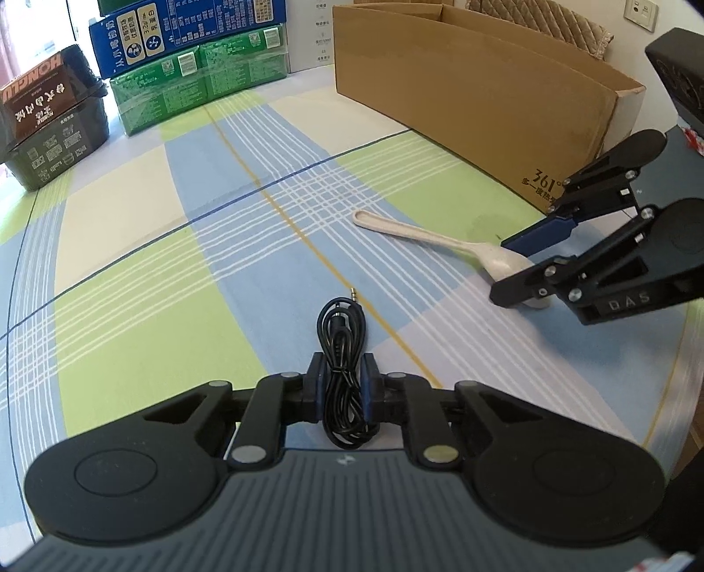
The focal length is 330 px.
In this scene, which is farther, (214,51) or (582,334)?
(214,51)

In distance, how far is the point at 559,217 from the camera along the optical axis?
0.17 m

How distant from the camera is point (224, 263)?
21.9 cm

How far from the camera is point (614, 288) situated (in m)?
0.12

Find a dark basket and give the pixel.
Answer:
(48, 132)

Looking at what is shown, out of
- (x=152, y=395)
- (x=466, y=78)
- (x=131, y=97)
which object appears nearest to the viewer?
(x=152, y=395)

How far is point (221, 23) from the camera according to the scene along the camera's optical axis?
31.6 cm

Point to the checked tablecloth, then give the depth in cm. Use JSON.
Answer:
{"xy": [153, 281], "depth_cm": 20.9}

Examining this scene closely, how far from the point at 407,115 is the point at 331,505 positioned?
1.129ft

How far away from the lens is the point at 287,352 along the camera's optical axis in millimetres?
181

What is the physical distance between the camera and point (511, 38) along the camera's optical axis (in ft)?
1.01

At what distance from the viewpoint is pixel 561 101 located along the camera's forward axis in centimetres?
18.5

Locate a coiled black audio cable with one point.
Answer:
[341, 325]

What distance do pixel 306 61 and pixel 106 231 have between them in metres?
0.42

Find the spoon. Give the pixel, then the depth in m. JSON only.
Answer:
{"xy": [409, 231], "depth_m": 0.225}

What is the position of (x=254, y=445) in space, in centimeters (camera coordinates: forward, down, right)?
(6.4, 3.5, -2.1)

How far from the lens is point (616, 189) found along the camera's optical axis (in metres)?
0.14

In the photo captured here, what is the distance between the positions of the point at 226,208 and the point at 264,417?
8.48 inches

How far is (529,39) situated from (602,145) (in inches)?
9.51

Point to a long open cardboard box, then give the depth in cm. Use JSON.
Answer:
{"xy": [462, 88], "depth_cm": 24.1}

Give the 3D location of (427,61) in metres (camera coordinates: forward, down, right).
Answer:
(0.244, -0.204, 0.070)

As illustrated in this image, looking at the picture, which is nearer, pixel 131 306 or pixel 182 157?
pixel 131 306
